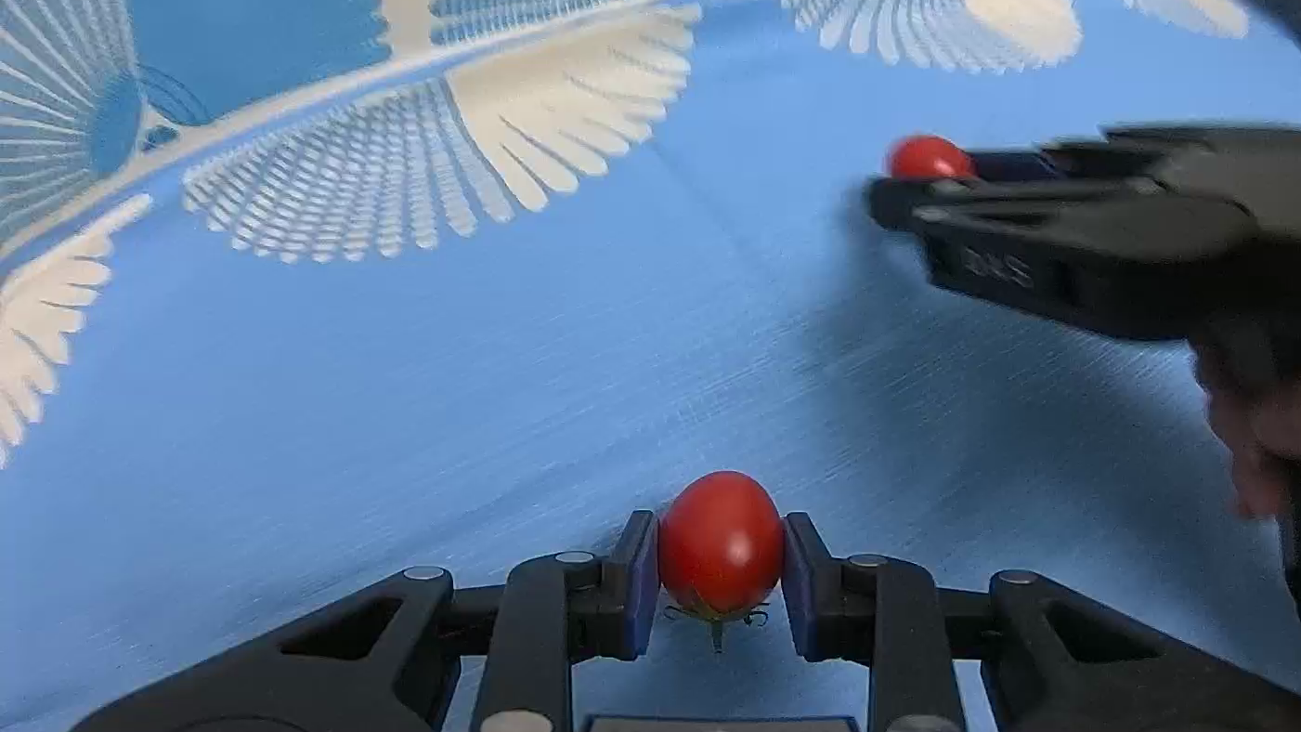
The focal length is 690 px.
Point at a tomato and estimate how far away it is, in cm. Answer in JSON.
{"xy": [720, 530], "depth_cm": 13.8}
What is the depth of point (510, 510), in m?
0.176
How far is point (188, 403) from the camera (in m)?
0.186
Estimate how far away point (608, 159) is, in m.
0.261
